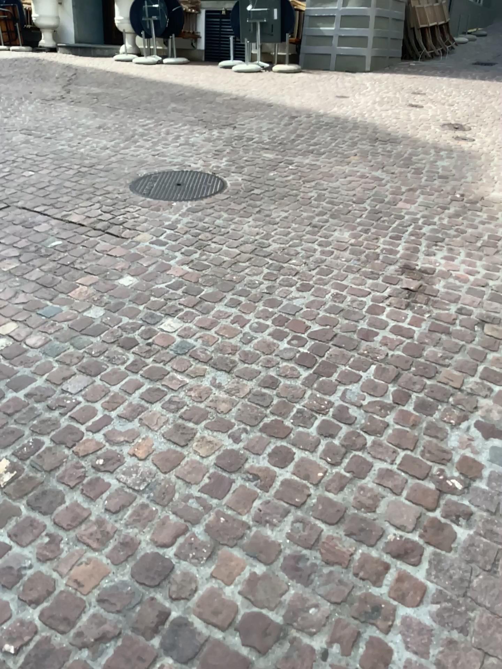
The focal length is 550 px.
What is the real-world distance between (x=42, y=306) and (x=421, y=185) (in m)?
2.99

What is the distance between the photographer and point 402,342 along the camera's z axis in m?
2.45

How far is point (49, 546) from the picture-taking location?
156 cm

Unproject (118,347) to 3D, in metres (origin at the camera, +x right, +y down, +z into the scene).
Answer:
(-0.57, 0.09, 2.38)

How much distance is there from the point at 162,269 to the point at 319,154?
8.41 ft

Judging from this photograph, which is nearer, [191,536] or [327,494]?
[191,536]

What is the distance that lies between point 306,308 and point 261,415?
31.3 inches

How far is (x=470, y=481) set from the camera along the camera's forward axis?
5.90ft

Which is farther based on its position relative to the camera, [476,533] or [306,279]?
[306,279]

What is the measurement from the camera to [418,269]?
3045 mm

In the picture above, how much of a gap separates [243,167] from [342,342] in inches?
99.9

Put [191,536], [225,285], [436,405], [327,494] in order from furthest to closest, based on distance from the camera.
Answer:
[225,285] > [436,405] > [327,494] > [191,536]

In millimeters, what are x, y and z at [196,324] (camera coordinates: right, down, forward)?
(-249, -14, 2537)

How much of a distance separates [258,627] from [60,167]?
13.3 ft

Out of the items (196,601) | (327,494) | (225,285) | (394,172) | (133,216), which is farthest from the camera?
(394,172)

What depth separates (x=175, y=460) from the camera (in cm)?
183

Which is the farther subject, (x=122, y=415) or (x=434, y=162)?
(x=434, y=162)

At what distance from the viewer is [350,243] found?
3.32 m

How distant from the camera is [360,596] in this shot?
1.46 metres

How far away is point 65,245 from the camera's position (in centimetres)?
325

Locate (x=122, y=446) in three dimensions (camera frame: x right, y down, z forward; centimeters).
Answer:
(-44, 41, 188)

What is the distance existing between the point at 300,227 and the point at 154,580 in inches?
98.4

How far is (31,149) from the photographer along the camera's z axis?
16.2 feet
